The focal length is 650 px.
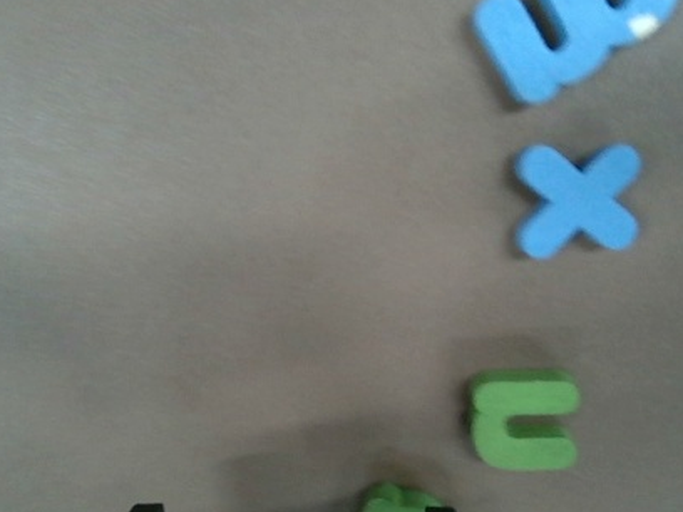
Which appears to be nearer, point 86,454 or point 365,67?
point 365,67

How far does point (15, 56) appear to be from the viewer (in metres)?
0.149

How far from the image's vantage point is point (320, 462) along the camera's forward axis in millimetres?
163

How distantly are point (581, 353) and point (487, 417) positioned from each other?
0.027m

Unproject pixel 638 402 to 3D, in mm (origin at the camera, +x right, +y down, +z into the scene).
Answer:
(72, 35, 155)

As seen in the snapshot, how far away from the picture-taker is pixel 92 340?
16.1cm

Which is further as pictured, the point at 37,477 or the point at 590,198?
the point at 37,477

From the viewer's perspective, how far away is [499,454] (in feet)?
0.498

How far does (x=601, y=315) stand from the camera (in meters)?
0.151

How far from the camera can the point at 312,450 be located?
6.42 inches

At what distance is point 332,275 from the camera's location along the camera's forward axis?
0.505 ft

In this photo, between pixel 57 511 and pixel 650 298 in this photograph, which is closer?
pixel 650 298

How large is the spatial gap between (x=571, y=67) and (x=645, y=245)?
44 millimetres

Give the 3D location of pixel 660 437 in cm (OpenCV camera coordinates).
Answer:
(7.8, 4.5, 15.6)

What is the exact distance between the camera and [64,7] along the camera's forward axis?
5.78 inches

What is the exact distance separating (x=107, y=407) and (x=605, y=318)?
12.5 centimetres

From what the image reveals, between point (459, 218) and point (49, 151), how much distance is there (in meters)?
0.097

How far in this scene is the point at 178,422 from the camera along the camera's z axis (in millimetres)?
164

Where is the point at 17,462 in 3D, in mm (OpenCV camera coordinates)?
(-88, 56, 170)

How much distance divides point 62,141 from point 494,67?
0.099 meters
